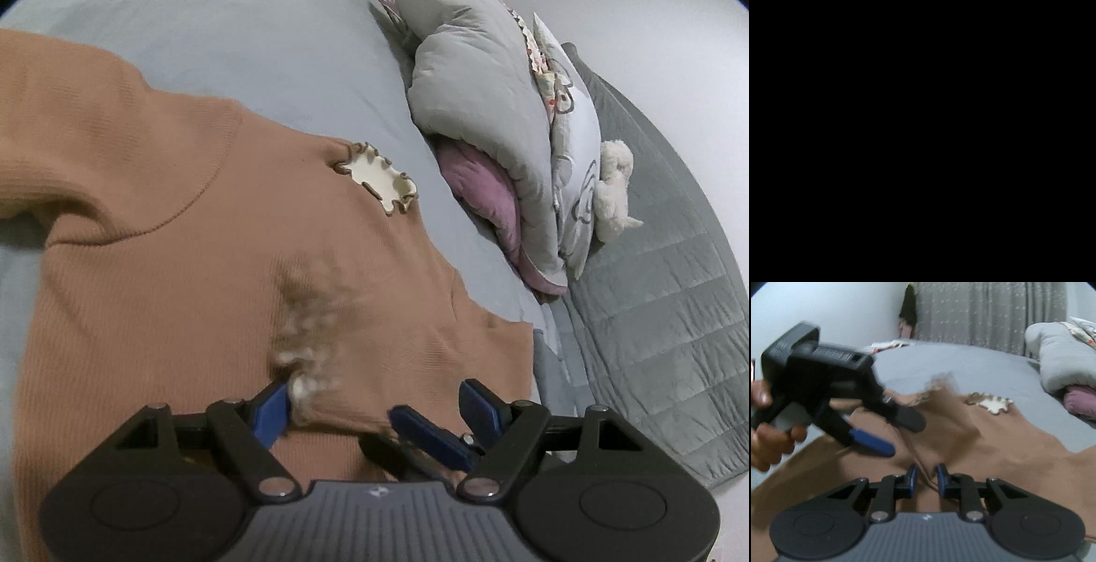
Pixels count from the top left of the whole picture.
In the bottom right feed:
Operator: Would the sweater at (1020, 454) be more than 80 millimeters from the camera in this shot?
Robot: Yes.
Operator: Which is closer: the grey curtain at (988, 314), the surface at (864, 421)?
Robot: The surface at (864, 421).
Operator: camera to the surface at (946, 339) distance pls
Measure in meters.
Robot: About 2.121 meters.
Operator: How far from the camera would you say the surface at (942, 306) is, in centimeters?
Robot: About 185.2 centimeters.
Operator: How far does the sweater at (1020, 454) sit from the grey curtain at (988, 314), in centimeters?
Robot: About 226.8 centimeters.
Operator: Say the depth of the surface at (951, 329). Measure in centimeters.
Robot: About 201.4 centimeters.
